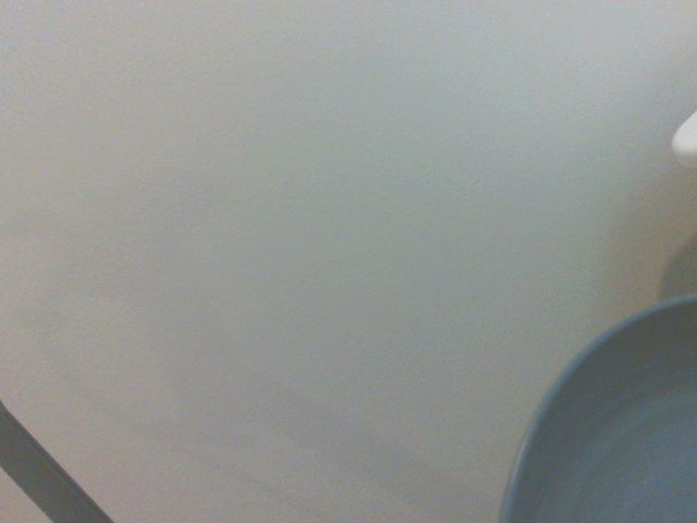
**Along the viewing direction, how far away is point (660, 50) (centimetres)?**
70.0

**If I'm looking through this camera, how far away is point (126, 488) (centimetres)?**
61.7

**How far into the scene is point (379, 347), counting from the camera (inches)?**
26.2

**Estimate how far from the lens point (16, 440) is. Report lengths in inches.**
19.3

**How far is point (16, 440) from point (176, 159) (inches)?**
10.3

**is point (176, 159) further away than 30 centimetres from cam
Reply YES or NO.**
YES

